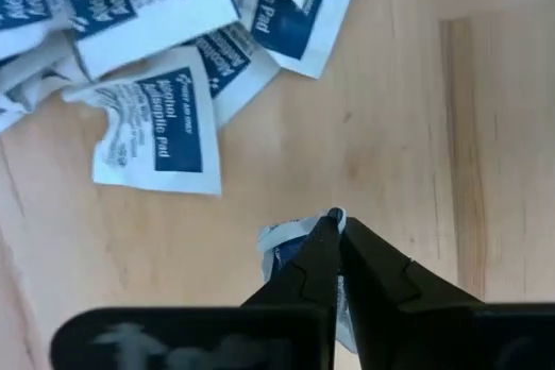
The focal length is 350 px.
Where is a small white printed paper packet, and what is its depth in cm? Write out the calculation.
Location: (157, 147)
Opposite edges: (131, 75), (173, 191)
Apparent size = √((173 - 131)² + (191 - 75)²) = 123 px
Actual size ≈ 4.1 cm
Distance from the camera = focal length · actual size / apparent size = 350 · 4.1 / 123 = 11.7 cm
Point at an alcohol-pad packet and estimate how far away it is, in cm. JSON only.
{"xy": [131, 20], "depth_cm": 9.0}
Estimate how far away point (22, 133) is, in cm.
12.8
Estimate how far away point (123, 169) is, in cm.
12.6
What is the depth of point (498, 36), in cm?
11.3
